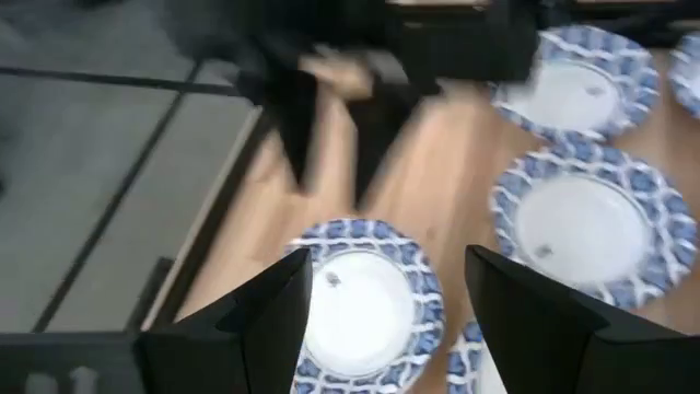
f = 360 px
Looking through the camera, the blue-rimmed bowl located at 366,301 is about 15.2 in away.
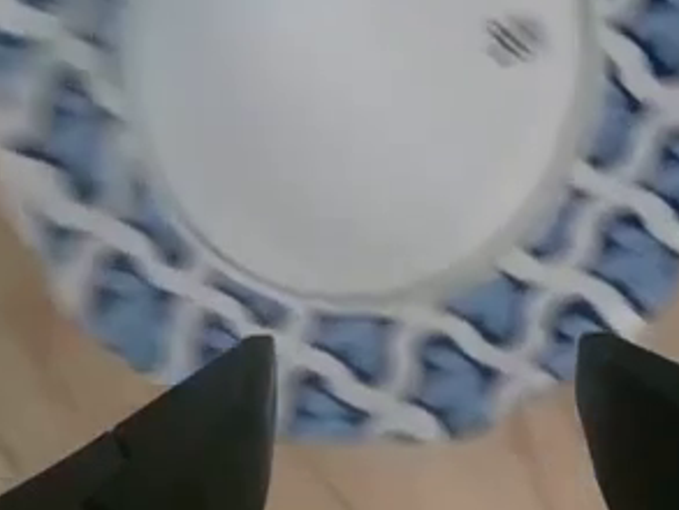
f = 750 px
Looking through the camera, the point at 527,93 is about 8.5 in away.
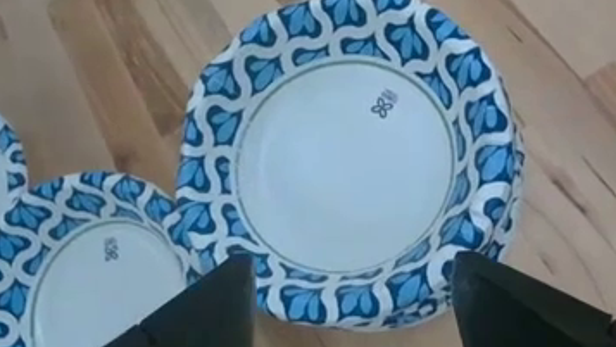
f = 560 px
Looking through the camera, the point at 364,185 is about 13.3 in away.
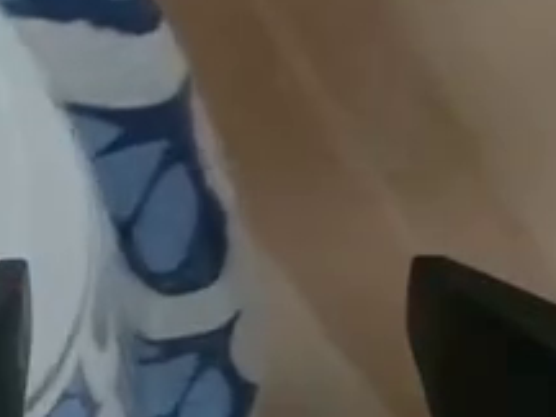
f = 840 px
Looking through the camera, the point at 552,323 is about 3.5 in away.
